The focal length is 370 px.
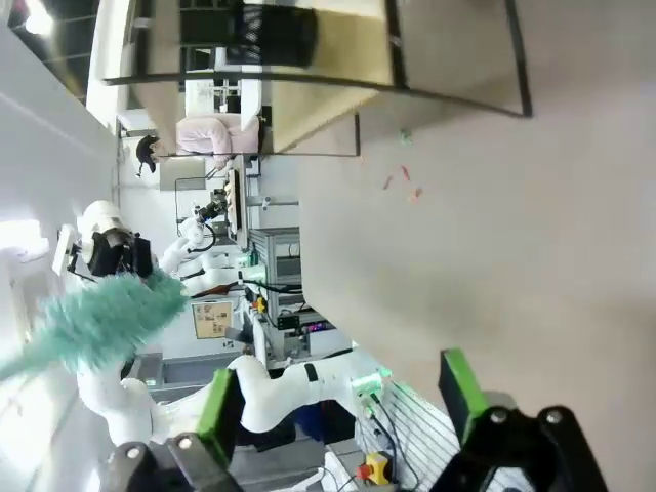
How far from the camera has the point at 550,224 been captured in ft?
1.09

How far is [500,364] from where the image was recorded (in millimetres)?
427

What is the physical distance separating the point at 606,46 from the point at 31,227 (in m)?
3.92

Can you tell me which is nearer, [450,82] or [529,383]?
[529,383]

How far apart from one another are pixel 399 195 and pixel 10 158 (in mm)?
3482

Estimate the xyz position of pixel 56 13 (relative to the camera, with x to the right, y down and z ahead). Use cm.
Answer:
(-329.9, -304.3, 303.5)

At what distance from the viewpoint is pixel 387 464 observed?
958 millimetres

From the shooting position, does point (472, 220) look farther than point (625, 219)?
Yes

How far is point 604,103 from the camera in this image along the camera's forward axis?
0.24m

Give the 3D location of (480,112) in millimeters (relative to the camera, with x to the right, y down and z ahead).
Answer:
(203, -186, 424)

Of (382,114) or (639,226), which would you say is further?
(382,114)

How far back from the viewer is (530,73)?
32.0cm

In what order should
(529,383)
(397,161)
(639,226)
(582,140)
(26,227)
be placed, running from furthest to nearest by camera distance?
(26,227) > (397,161) > (529,383) > (582,140) > (639,226)

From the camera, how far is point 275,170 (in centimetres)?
413.0

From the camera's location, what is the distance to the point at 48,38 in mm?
3154

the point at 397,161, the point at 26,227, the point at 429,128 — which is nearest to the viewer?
the point at 429,128

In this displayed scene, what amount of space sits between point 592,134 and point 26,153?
4.04 m

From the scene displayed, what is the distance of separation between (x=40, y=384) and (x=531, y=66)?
3647mm

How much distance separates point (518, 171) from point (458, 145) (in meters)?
0.13

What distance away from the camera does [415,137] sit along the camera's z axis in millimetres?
605

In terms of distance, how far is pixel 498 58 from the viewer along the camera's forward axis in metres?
0.36

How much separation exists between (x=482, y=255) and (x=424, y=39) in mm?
353

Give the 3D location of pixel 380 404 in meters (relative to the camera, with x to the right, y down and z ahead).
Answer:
(0.170, 0.418, 1.003)
